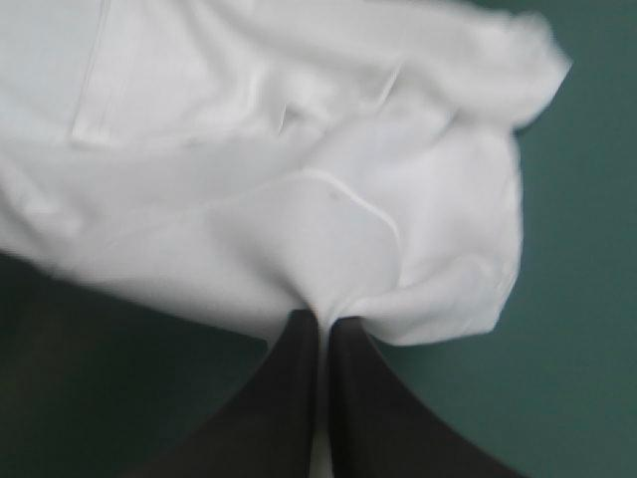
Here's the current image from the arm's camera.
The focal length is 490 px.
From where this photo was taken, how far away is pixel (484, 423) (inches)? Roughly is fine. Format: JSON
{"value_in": 12}
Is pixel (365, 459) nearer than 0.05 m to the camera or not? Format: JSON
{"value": false}
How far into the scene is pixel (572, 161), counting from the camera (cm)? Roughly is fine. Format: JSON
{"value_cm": 36}
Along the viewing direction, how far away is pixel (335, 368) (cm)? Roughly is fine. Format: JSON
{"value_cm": 9}
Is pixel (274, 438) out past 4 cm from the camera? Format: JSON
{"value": true}
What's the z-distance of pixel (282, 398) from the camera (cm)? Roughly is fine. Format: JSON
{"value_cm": 8}
